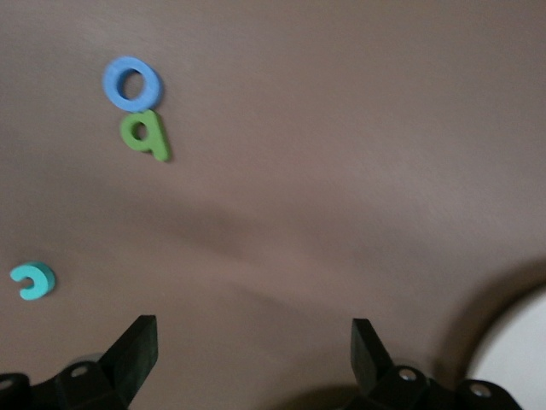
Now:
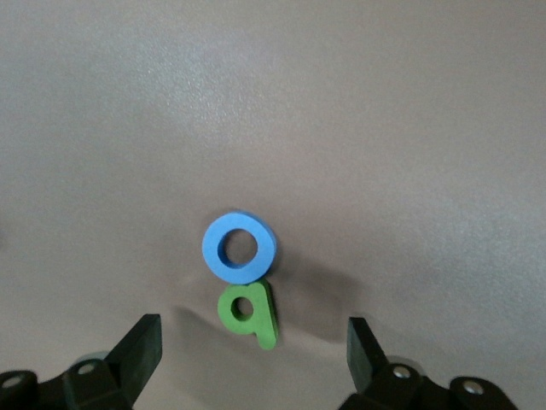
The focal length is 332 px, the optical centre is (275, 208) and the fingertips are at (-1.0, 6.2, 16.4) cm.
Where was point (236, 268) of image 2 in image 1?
[131, 100]
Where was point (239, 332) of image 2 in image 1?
[138, 149]
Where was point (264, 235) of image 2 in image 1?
[150, 74]
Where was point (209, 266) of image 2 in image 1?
[110, 99]
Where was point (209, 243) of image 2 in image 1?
[108, 81]
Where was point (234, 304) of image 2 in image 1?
[133, 127]
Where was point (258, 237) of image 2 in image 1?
[146, 76]
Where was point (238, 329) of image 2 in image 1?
[137, 146]
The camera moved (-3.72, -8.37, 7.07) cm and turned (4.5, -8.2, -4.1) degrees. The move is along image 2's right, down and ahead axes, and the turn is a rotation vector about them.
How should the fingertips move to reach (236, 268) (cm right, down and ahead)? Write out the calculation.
Same point in image 1: (131, 100)
Lens distortion: small
Without the rotation = (131, 100) rotated by (-4.5, 8.2, 4.1) degrees = (193, 125)
Disparity in y = 125 - 268 = -143 px
Pixels from centre = 125 - 208 = -83 px
Depth = (focal length * move down - pixels from centre * move ahead) / disparity = (332 * (-8.37) - (-83) * 7.07) / (-143) = (-2778.84 - (-586.81)) / (-143) = -2192.03 / (-143) = 15.3 cm
Right of the camera = (x - centre x) * depth / focal length = (236 - 275) * 15.3 / 332 = -1.8 cm
Down from the camera = (y - centre y) * depth / focal length = (268 - 208) * 15.3 / 332 = 2.8 cm
From the fingertips = (right, down, depth) - fingertips = (-1.8, 2.8, 15.3) - (-1.0, 6.2, 16.4) = (-0.8, -3.4, -1.1) cm
Would the fingertips close on that exact spot? no
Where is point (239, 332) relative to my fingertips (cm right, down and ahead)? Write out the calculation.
Same point in image 1: (138, 149)
Lens distortion: small
Without the rotation = (138, 149) rotated by (-4.5, 8.2, 4.1) degrees = (195, 170)
Disparity in y = 170 - 332 = -162 px
Pixels from centre = 170 - 208 = -38 px
Depth = (focal length * move down - pixels from centre * move ahead) / disparity = (332 * (-8.37) - (-38) * 7.07) / (-162) = (-2778.84 - (-268.66)) / (-162) = -2510.18 / (-162) = 15.5 cm
Right of the camera = (x - centre x) * depth / focal length = (239 - 275) * 15.5 / 332 = -1.7 cm
Down from the camera = (y - centre y) * depth / focal length = (332 - 208) * 15.5 / 332 = 5.8 cm
From the fingertips = (right, down, depth) - fingertips = (-1.7, 5.8, 15.5) - (-1.0, 6.2, 16.4) = (-0.7, -0.4, -0.9) cm
Would the fingertips close on that exact spot? yes
